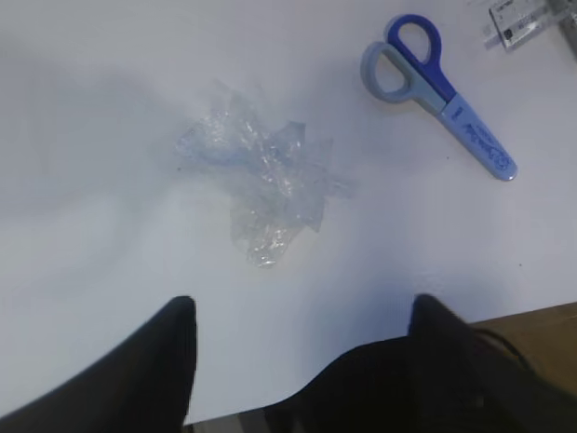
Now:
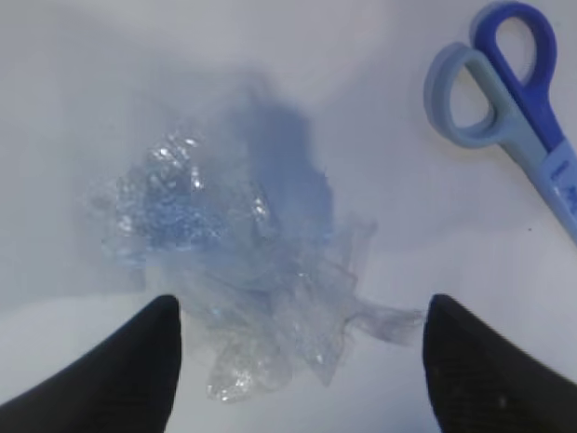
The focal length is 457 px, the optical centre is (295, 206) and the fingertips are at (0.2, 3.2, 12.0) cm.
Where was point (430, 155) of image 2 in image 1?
[370, 111]
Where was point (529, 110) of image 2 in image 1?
[429, 77]
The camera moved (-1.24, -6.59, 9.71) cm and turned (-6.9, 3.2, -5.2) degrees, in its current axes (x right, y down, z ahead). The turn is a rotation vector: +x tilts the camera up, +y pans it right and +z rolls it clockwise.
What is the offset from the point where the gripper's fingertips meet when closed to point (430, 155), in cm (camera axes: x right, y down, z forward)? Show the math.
Same point in image 1: (370, 111)
Lens distortion: small
Without the rotation = (370, 111) rotated by (6.9, -3.2, 5.2) degrees = (357, 59)
Disparity in y = 59 − 155 = -96 px
Pixels from centre = 59 − 206 = -147 px
Depth = (focal length × move down − pixels from centre × move ahead) / disparity = (457 × (-6.59) − (-147) × 9.71) / (-96) = (-3011.63 − (-1427.37)) / (-96) = -1584.26 / (-96) = 16.5 cm
Right of the camera = (x − centre x) × depth / focal length = (430 − 295) × 16.5 / 457 = 4.9 cm
Down from the camera = (y − centre y) × depth / focal length = (155 − 206) × 16.5 / 457 = -1.8 cm
Offset = (right, down, depth) − fingertips = (4.9, -1.8, 16.5) − (0.2, 3.2, 12.0) = (4.7, -5.0, 4.5) cm
Is that point where the fingertips would close? no
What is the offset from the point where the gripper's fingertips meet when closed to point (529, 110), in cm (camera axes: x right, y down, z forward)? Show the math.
Same point in image 1: (429, 77)
Lens distortion: small
Without the rotation = (429, 77) rotated by (6.9, -3.2, 5.2) degrees = (420, 30)
Disparity in x = 420 − 529 = -109 px
Pixels from centre = 420 − 295 = 125 px
Depth = (focal length × move right − pixels from centre × move ahead) / disparity = (457 × (-1.24) − 125 × 9.71) / (-109) = (-566.68 − 1213.75) / (-109) = -1780.43 / (-109) = 16.3 cm
Right of the camera = (x − centre x) × depth / focal length = (529 − 295) × 16.3 / 457 = 8.3 cm
Down from the camera = (y − centre y) × depth / focal length = (110 − 206) × 16.3 / 457 = -3.4 cm
Offset = (right, down, depth) − fingertips = (8.3, -3.4, 16.3) − (0.2, 3.2, 12.0) = (8.1, -6.6, 4.3) cm
Is that point where the fingertips would close? no
